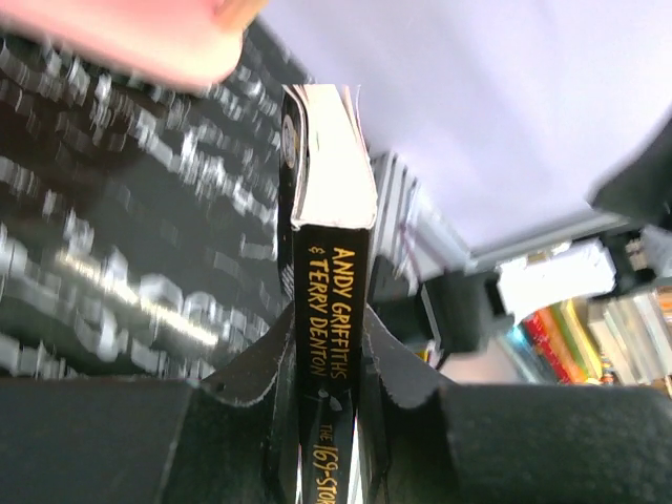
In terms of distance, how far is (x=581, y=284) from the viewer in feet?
1.54

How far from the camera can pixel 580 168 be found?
634 millimetres

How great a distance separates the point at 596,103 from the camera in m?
0.55

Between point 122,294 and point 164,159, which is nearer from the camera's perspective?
point 122,294

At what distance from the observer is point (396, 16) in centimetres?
51.2

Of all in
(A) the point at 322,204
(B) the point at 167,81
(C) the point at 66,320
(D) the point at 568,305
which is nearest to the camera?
(A) the point at 322,204

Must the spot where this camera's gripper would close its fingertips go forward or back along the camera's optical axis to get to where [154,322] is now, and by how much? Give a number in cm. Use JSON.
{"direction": "forward", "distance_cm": 14.8}

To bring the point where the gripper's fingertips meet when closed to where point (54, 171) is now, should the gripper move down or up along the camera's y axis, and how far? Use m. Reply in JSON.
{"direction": "up", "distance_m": 0.077}

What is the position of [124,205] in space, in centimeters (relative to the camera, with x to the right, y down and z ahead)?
(-16.1, -3.8, 30.7)

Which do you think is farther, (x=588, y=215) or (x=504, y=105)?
(x=588, y=215)

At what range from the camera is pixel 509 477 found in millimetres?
30

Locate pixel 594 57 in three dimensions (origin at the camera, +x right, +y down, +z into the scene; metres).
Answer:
(0.324, -0.250, 0.509)

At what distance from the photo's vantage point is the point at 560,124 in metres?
0.58

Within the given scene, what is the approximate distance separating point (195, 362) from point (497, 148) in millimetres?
541

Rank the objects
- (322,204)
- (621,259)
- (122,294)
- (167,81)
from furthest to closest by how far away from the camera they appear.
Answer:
(621,259)
(167,81)
(122,294)
(322,204)

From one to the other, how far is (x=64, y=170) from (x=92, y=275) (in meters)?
0.08

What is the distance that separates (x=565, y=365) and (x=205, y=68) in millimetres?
751

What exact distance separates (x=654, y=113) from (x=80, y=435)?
2.363ft

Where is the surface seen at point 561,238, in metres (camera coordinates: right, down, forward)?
(0.394, -0.030, 0.717)

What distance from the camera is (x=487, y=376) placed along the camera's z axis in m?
0.68

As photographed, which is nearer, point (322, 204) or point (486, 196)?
point (322, 204)

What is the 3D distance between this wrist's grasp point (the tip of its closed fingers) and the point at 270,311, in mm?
243

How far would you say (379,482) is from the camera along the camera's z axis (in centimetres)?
7.2

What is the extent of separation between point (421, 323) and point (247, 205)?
8.60 inches

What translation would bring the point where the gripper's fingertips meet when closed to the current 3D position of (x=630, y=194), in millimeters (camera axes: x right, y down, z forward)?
(169, -54, 82)

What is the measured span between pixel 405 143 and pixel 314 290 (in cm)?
60.8

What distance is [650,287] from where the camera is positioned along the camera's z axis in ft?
1.67
